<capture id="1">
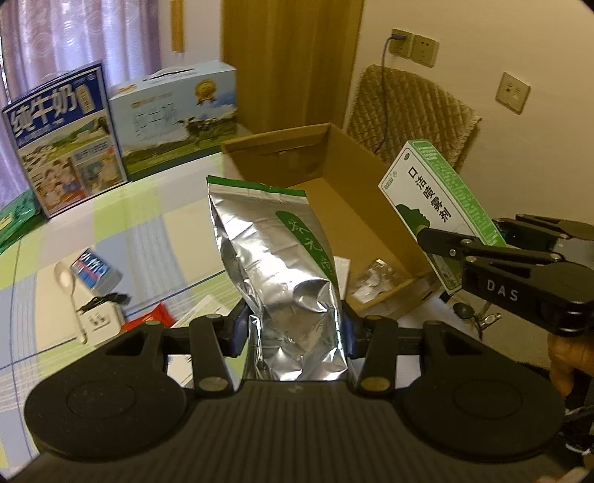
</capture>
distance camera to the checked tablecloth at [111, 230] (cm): 43.7
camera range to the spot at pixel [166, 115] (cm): 48.5
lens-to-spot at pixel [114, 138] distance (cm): 44.4
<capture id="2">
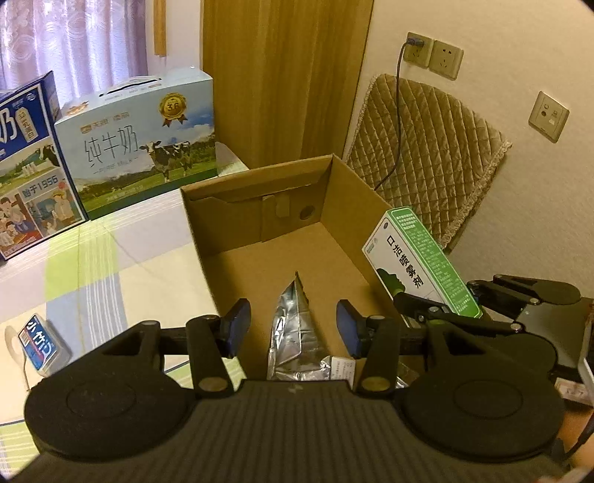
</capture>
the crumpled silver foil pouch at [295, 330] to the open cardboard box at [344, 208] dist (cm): 19.6
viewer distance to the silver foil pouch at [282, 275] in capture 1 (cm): 13.0
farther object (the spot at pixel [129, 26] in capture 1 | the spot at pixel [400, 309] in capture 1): spot at pixel [129, 26] in capture 1
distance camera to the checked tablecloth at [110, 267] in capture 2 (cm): 35.5
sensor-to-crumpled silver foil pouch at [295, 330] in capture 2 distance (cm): 26.1
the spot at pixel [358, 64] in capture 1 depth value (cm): 84.2
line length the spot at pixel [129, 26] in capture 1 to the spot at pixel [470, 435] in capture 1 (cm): 153.6
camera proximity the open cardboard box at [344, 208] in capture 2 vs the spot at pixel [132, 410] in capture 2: spot at pixel [132, 410] in capture 2
